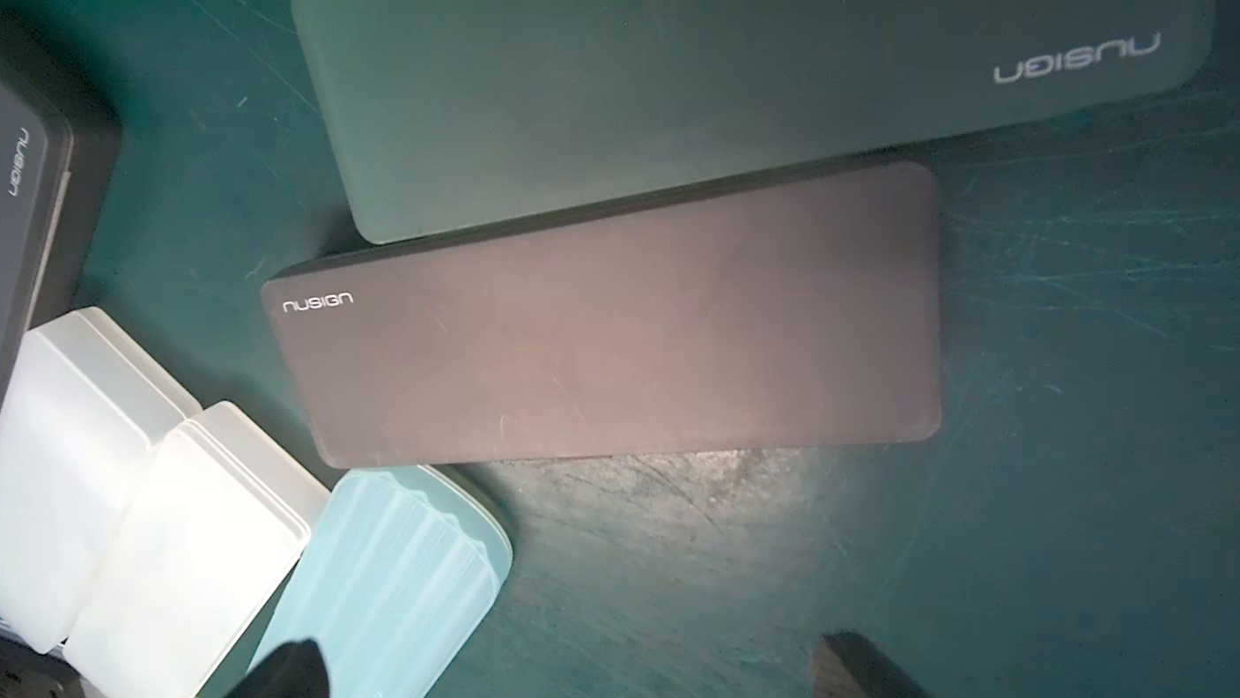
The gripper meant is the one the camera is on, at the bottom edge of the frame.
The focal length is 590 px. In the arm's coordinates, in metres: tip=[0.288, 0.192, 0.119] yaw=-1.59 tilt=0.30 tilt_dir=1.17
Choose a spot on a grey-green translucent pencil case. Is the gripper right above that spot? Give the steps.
Grey-green translucent pencil case: at (746, 47)
Going straight down, the gripper lands at: (642, 429)
Gap right in the picture ≈ 0.019 m
Gap up in the picture ≈ 0.094 m
Picture right, in the arm's axes = (cos(yaw), sin(yaw)) = (cos(-1.59), sin(-1.59)) = (-0.019, -1.000)
Picture up, in the arm's axes = (-sin(yaw), cos(yaw)) = (1.000, -0.019)
Move = gap right × picture right + gap up × picture up = 0.019 × (-0.019, -1.000) + 0.094 × (1.000, -0.019) = (0.094, -0.021) m
Goal = tip + move = (0.288, 0.192) + (0.094, -0.021) = (0.382, 0.171) m
Length of the move = √(0.094² + (-0.021)²) = 0.096 m
Lined up (within 0.02 m)? 0.096 ≥ 0.02, so no
